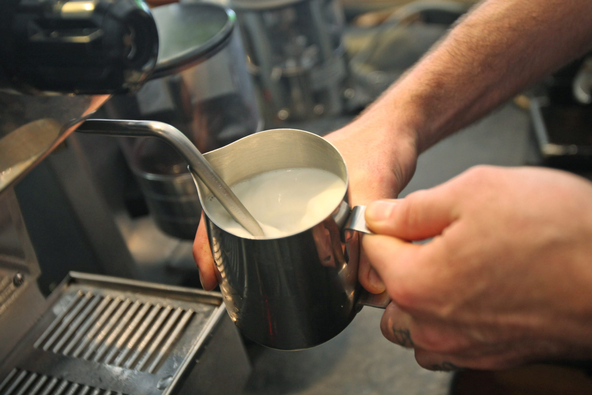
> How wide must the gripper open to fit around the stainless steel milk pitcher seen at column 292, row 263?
0.083 m
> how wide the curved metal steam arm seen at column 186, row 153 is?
0.010 m
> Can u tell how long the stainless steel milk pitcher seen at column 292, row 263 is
0.126 m
